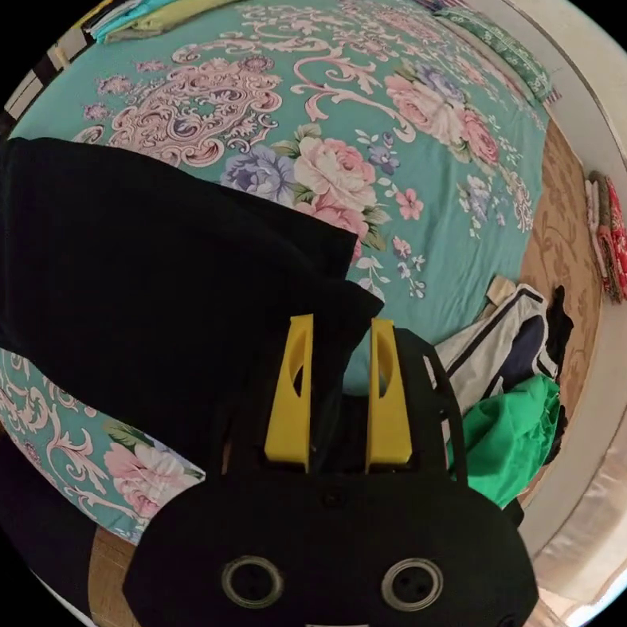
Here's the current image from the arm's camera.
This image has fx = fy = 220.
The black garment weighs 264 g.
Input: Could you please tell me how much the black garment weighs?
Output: The black garment weighs 264 g.
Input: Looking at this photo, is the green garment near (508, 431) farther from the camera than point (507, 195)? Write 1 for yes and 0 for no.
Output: 0
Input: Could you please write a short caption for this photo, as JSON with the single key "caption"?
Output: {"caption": "A gripper with yellow fingers reaching toward a black garment on a floral sheet"}
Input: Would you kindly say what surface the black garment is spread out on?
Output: A bed with a floral sheet
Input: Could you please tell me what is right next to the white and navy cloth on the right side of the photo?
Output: A bright green cloth
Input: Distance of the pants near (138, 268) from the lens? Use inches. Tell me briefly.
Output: Approximately 6.9 in.
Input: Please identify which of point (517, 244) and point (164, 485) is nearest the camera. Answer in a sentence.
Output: Point (164, 485) is in front.
